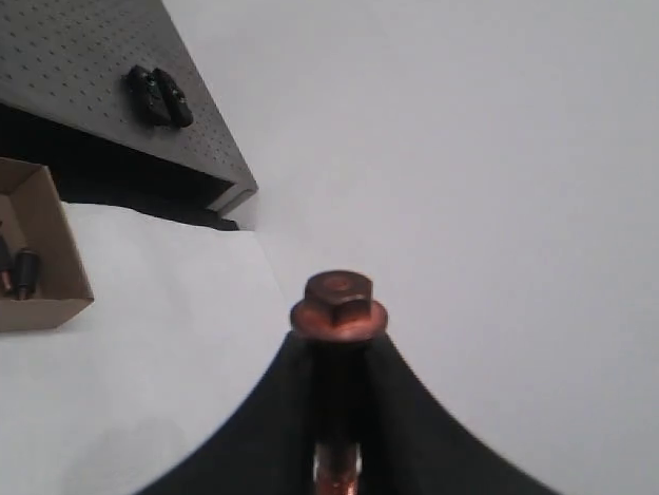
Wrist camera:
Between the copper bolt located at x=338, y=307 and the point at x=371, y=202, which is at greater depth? the point at x=371, y=202
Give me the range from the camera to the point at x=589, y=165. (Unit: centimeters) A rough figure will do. 68 cm
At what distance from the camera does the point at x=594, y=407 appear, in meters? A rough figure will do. 0.66 m
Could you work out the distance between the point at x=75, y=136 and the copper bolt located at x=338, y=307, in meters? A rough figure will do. 0.58 m
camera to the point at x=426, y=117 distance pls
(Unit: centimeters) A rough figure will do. 79 cm
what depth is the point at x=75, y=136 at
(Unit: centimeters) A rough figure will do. 58 cm
